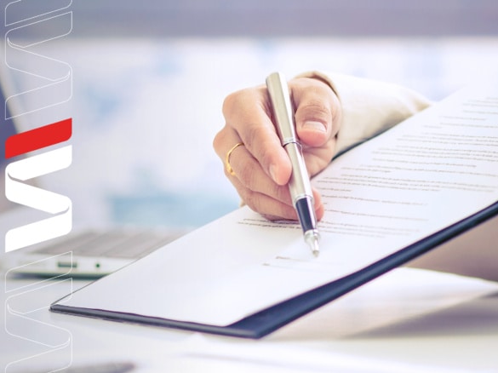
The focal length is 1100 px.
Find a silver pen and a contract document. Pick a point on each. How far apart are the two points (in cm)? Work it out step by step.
Silver pen: pixel (296, 160), depth ~ 56.9 cm
Contract document: pixel (393, 191), depth ~ 54.1 cm
Difference across the image ~ 5.0 cm
Depth difference = 56.9 - 54.1 = 2.8 cm
Distance = sqrt(difference across the image**2 + depth difference**2) = sqrt(5.0**2 + 2.8**2) = 5.7 cm
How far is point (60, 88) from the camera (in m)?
0.546
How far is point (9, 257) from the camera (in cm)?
53.0
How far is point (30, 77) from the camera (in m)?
0.535
